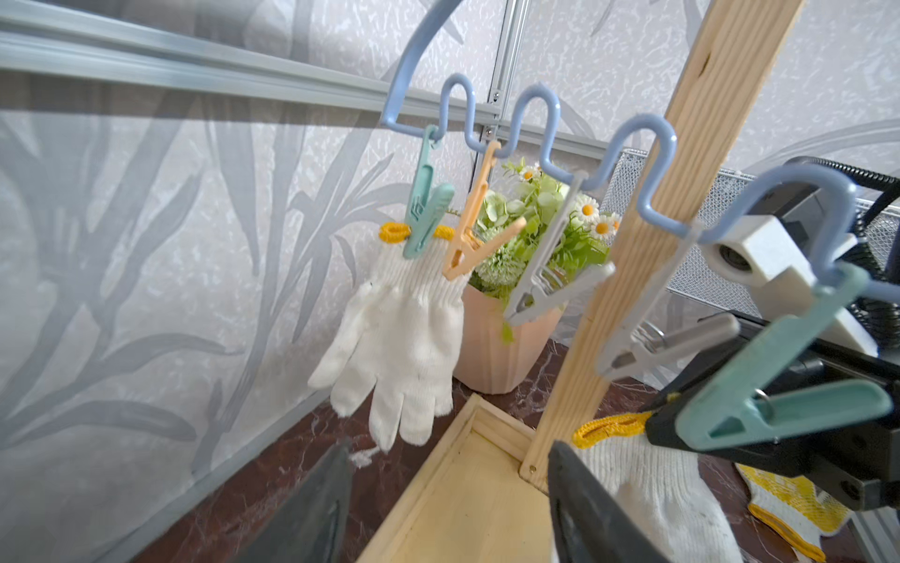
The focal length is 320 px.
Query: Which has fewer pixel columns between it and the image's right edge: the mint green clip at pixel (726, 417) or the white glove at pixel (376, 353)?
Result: the mint green clip
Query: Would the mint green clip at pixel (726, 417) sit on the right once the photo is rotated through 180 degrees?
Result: no
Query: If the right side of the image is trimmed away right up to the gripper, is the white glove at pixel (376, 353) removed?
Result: no
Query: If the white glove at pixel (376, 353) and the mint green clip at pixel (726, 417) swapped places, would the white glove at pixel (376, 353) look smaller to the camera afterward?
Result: no
